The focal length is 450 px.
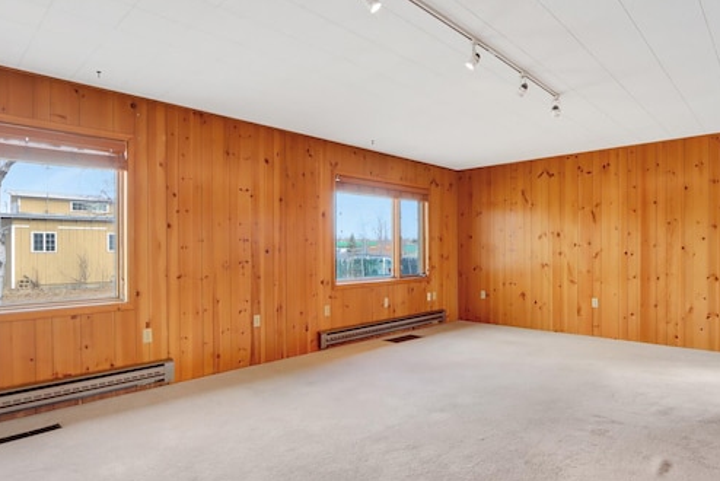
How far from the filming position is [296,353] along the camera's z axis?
4606mm

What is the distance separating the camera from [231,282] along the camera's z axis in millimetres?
4110

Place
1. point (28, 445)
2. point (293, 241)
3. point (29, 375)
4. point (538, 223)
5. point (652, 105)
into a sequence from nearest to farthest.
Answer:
point (28, 445) → point (29, 375) → point (652, 105) → point (293, 241) → point (538, 223)

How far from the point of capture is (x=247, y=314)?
4223 millimetres

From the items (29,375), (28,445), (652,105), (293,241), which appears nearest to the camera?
(28,445)

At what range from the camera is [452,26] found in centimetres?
239

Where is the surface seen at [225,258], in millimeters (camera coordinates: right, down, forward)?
(-1203, 168, 4073)

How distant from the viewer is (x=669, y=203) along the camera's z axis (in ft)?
15.7

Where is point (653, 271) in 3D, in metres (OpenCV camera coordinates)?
(3.31, 0.36, 4.89)

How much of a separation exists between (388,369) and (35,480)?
2.56 metres

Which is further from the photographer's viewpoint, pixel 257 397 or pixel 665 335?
pixel 665 335

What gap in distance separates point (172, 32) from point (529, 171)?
15.6 ft

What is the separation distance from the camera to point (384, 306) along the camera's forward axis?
18.3 ft

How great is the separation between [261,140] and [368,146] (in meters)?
1.36

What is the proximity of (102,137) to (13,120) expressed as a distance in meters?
0.52

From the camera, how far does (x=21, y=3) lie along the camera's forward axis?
2.24 meters

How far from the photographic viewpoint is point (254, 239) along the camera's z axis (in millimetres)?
4295

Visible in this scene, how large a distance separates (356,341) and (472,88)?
307 centimetres

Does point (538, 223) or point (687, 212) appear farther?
point (538, 223)

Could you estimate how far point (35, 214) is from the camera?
3272 millimetres

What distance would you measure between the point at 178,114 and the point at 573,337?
486cm

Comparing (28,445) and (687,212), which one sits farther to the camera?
(687,212)

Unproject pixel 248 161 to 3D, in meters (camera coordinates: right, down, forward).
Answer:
(-1.04, -0.74, 4.26)
